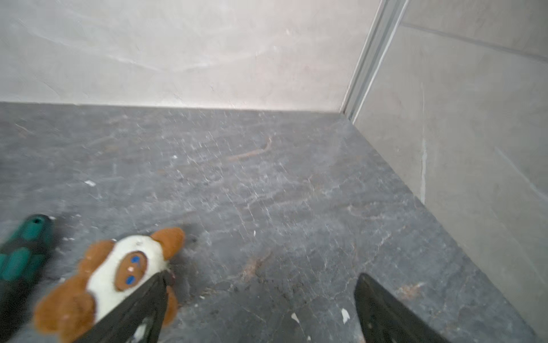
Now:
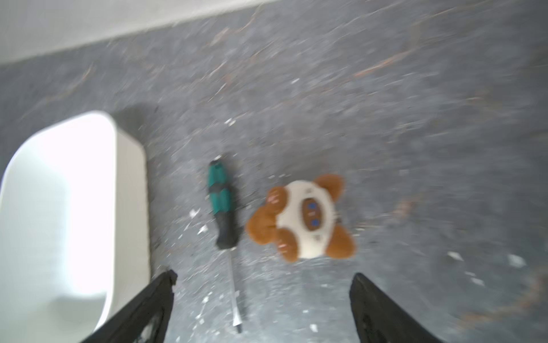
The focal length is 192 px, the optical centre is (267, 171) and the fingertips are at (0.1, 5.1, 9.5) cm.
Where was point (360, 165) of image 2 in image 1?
[216, 227]
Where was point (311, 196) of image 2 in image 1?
[138, 249]
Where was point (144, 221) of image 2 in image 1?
out of view
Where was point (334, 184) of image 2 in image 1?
[171, 237]
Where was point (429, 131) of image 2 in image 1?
[276, 200]
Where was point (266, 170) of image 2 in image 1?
[110, 232]
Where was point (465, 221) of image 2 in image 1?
[302, 277]
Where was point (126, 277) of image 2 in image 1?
out of view
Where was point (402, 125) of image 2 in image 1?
[256, 195]
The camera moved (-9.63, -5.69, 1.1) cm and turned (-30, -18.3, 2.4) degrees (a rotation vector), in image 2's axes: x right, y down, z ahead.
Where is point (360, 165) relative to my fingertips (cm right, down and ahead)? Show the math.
Match in image 1: (216, 227)
Lens distortion: small
Corrected for the turn = (216, 227) rotated by (30, 18.3, -2.4) degrees = (280, 124)
Parallax in x = 280 − 360 = -80 px
Pixels from centre = 280 − 267 = 13 px
Depth = (focal length × move right − pixels from centre × move ahead) / parallax = (192 × (-9.63) − 13 × 1.1) / (-80) = (-1848.96 − 14.3) / (-80) = -1863.26 / (-80) = 23.3 cm
Right of the camera = (x − centre x) × depth / focal length = (360 − 267) × 23.3 / 192 = 11.3 cm
Down from the camera = (y − centre y) × depth / focal length = (165 − 171) × 23.3 / 192 = -0.7 cm
Offset = (right, down, depth) − fingertips = (11.3, -0.7, 23.3) − (0.1, 5.1, 9.5) = (11.2, -5.8, 13.8) cm
Would the fingertips close on that exact spot? no
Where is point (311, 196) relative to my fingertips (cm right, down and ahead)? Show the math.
Match in image 1: (138, 249)
Lens distortion: small
Corrected for the turn = (138, 249) rotated by (30, 18.3, -2.4) degrees = (220, 144)
Parallax in x = 220 − 311 = -91 px
Pixels from centre = 220 − 267 = -47 px
Depth = (focal length × move right − pixels from centre × move ahead) / parallax = (192 × (-9.63) − (-47) × 1.1) / (-91) = (-1848.96 − (-51.7)) / (-91) = -1797.26 / (-91) = 19.8 cm
Right of the camera ≈ 4.5 cm
Down from the camera ≈ 2.4 cm
Offset = (right, down, depth) − fingertips = (4.5, 2.4, 19.8) − (0.1, 5.1, 9.5) = (4.4, -2.7, 10.3) cm
Would the fingertips close on that exact spot? no
